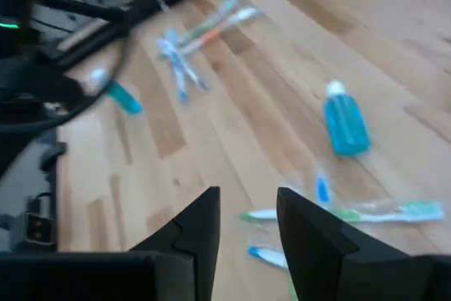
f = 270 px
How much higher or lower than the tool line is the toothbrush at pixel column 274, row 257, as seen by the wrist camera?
137 mm down
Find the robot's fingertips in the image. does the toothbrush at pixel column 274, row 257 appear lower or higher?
lower
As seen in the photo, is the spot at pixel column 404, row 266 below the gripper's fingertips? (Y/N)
Y
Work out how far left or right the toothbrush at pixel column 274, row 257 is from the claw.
40 mm to the right
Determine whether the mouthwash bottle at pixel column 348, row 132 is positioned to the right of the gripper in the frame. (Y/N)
Y
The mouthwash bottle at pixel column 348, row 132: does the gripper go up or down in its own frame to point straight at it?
down
